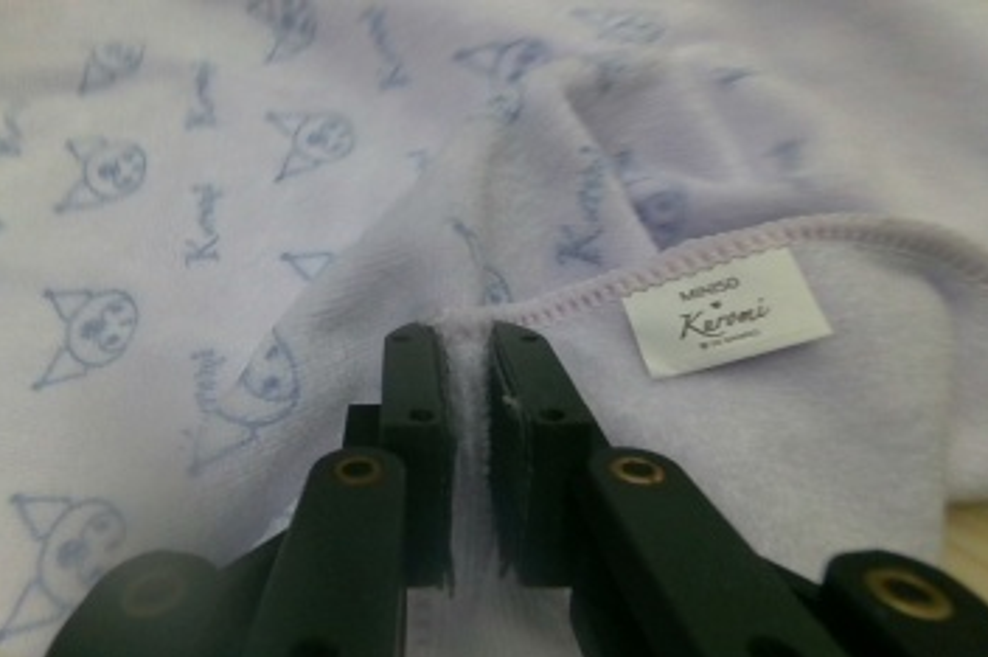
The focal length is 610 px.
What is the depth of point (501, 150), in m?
0.17
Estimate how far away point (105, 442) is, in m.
0.14
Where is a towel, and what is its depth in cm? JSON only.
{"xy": [94, 282], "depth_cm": 16.8}
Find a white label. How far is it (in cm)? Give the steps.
Position in the image: (728, 307)
Opposite edges: (639, 340), (808, 289)
Size in the image = √((808 − 639)² + (340 − 289)²) = 177 px
True size ≈ 4.0 cm
Distance = focal length × true size ÷ size in the image = 610 × 4.0 ÷ 177 = 13.8 cm
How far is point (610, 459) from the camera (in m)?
0.08
